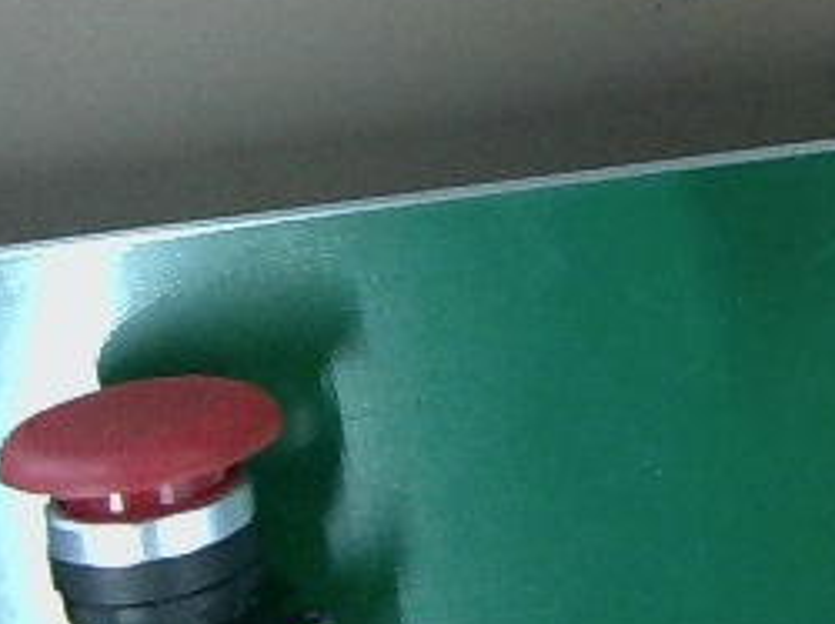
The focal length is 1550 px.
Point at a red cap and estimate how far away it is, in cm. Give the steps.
Position in the image: (145, 448)
Opposite edges: (1, 448), (265, 448)
Span in pixels = 265 − 1 = 264 px
Actual span ≈ 3.7 cm
Depth = focal length × actual span / span in pixels = 1550 × 3.7 / 264 = 21.7 cm
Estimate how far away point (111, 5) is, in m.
0.31
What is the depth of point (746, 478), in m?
0.24
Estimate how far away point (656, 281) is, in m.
0.24
